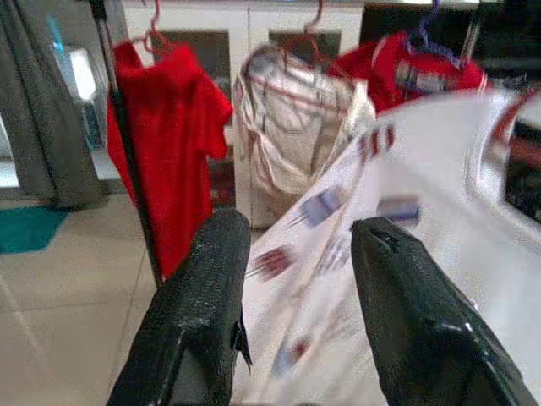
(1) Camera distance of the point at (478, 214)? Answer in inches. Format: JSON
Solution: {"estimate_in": 9.6}
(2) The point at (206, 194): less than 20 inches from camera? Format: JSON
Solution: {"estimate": false}
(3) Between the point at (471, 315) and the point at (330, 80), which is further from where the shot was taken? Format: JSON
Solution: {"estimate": "point at (330, 80)"}
